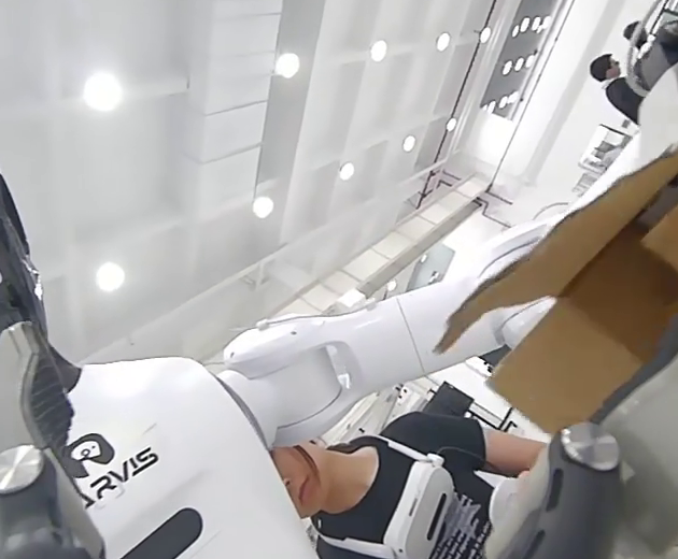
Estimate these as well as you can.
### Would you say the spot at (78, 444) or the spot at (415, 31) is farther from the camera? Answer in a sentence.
The spot at (415, 31), it's more distant.

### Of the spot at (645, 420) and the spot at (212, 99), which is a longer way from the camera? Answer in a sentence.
The spot at (212, 99) is farther.

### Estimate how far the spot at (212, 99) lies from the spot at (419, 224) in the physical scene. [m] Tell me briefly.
About 3.34 metres.

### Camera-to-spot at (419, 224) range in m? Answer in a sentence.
It's 6.80 metres away.

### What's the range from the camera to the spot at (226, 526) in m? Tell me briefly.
Close to 0.35 metres.

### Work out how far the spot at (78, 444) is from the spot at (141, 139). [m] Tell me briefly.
Straight line: 4.34 metres.

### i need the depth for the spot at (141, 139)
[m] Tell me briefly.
4.22 metres or so.

